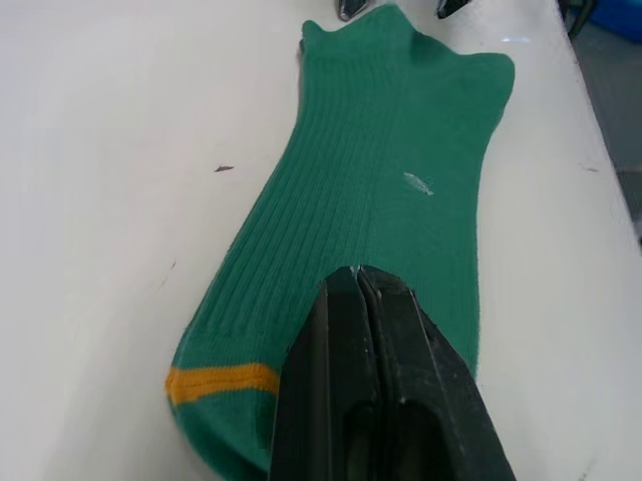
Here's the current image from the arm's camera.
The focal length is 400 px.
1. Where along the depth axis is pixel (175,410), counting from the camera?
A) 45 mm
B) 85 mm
B) 85 mm
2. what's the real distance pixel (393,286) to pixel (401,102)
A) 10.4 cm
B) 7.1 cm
A) 10.4 cm
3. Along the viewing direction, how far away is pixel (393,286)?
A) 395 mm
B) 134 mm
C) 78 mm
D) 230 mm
C) 78 mm
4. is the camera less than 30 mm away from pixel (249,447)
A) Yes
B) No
B) No
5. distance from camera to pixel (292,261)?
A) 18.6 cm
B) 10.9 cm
B) 10.9 cm
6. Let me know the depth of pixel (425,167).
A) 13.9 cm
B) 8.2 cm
A) 13.9 cm
